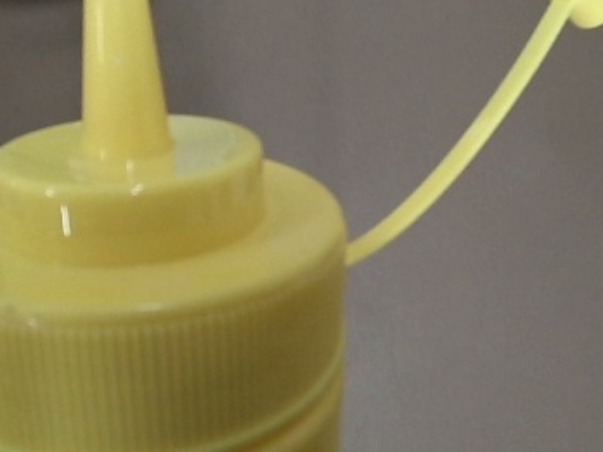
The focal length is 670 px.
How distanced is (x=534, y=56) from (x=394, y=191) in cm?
10.0

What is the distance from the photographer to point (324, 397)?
143mm

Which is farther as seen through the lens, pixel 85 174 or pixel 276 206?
pixel 276 206

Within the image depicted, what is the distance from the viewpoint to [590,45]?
1.169 feet

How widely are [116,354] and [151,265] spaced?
0.014m

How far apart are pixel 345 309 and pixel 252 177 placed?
208mm

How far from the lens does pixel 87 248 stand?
78 mm

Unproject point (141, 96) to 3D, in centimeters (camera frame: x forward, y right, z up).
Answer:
(11.0, -2.7, 2.2)

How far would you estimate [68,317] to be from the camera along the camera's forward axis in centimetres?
6.8

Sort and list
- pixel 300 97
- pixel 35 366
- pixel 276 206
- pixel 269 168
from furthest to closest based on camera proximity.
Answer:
pixel 300 97 → pixel 269 168 → pixel 276 206 → pixel 35 366

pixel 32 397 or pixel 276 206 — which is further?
pixel 276 206

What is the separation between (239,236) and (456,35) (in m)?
0.282

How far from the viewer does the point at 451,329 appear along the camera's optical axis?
0.342m

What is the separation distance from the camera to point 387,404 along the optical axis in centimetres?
33.6

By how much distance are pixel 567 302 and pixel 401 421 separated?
10.2 centimetres

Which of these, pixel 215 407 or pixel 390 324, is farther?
pixel 390 324

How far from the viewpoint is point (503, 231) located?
13.66 inches

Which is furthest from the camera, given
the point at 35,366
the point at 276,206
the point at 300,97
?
the point at 300,97

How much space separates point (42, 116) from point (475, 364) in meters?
0.247

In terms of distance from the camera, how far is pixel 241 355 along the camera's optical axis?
3.18 inches

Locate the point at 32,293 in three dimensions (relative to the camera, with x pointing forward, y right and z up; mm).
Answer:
(71, -29, -7)

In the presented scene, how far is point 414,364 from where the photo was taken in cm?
33.9

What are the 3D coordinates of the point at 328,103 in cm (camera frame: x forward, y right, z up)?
(33.9, 1.3, 6.2)
